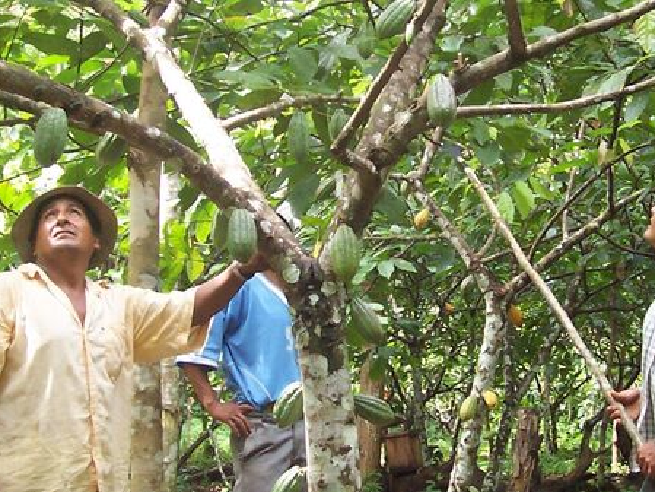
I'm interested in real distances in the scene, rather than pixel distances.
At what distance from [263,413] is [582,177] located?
6.23ft

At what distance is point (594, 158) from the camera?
9.14 feet

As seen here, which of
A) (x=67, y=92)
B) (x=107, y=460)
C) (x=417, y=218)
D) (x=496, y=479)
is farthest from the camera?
(x=496, y=479)

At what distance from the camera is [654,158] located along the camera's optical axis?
2.63 meters

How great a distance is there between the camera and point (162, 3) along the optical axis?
2.28m

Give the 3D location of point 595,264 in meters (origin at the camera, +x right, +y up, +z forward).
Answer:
(1.28, -0.09, 4.41)

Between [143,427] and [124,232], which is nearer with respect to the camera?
[143,427]

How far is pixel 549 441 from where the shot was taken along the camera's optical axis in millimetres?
8065

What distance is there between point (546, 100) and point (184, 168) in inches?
85.4

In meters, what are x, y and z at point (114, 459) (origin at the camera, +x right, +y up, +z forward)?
(-0.43, -0.43, 1.91)

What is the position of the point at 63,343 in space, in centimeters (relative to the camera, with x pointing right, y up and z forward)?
(-52, -19, 187)

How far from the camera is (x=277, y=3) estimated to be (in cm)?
269

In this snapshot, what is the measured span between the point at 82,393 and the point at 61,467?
146mm

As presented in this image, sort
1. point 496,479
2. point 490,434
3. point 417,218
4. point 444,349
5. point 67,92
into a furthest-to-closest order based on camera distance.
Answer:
point 490,434 → point 444,349 → point 496,479 → point 417,218 → point 67,92

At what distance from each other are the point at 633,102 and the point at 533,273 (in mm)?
611

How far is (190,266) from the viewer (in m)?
2.66

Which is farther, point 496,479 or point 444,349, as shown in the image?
point 444,349

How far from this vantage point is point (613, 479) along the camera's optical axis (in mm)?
5509

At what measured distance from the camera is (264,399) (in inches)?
97.4

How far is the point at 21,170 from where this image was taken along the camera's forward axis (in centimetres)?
341

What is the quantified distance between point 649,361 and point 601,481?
3514 mm

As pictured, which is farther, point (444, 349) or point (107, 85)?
point (444, 349)

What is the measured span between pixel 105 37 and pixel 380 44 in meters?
0.67
